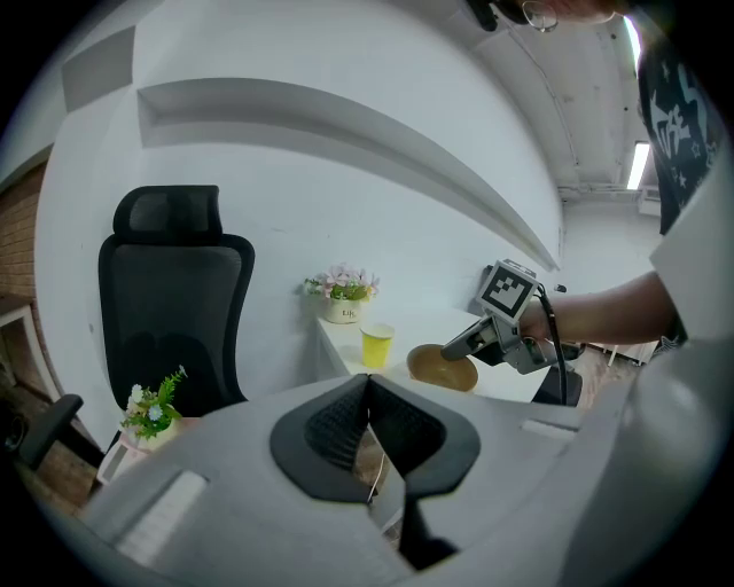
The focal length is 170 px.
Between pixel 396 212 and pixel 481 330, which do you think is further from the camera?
pixel 396 212

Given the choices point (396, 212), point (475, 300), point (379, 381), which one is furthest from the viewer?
point (475, 300)

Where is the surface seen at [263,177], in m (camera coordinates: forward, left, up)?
(0.451, 0.333, 0.371)

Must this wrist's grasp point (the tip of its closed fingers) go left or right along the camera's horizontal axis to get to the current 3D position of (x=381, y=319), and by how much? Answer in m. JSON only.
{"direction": "right", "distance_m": 0.047}

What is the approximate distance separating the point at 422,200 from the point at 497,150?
2.426 ft

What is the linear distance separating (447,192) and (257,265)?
957mm

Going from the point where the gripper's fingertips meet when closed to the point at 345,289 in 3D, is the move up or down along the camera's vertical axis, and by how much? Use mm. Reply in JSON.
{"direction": "up", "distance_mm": 60}

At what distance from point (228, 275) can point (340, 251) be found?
371 millimetres

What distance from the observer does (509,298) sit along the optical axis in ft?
0.61

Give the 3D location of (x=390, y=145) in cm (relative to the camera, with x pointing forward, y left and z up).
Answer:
(59.2, -10.1, 61.4)

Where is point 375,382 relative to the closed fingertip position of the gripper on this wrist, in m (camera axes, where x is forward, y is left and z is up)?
(-0.013, 0.002, -0.001)

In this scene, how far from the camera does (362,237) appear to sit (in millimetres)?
650

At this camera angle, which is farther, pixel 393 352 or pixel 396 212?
pixel 396 212

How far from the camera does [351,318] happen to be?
55.6cm

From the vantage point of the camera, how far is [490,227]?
1055 mm

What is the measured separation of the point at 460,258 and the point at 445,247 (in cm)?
15.8

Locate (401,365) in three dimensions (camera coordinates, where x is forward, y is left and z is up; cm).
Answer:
(34.1, -7.4, -15.4)

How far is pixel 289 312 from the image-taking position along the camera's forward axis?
0.57 metres

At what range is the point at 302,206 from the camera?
1.741 feet

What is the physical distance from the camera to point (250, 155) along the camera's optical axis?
0.41m

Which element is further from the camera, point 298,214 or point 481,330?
point 298,214

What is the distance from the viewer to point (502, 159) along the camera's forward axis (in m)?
0.80

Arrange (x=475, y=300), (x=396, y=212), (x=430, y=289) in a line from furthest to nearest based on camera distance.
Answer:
(x=475, y=300), (x=430, y=289), (x=396, y=212)

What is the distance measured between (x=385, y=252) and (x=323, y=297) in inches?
13.35

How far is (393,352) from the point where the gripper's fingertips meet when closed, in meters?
0.31

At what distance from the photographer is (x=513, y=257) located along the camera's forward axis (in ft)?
4.39

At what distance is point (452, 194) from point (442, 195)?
0.10 meters
